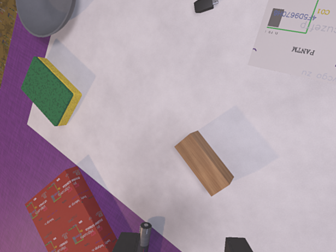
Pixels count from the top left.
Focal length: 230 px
**590 mm — is the sponge located at (51, 91) closer than that to the camera? Yes or no?**
yes

**How far does the bowl located at (45, 12) lie from the point of view of this shot? No need to be exact.**
The depth is 409 mm.

**How far would I have to move to get from the bowl located at (45, 12) to the plug located at (205, 4) in a straight line? No need to be exact.**
~296 mm

**Along the viewing direction, how far away is the plug located at (205, 4)? No need to be exact.**
Approximately 284 mm.

**The spot at (251, 81) and the spot at (75, 73): how much farther off is the second one? No need to be exact.**
It's 122 mm farther away.

**What distance is the book located at (71, 218) from the camera at? No need to be exact.**
It's about 405 mm away.

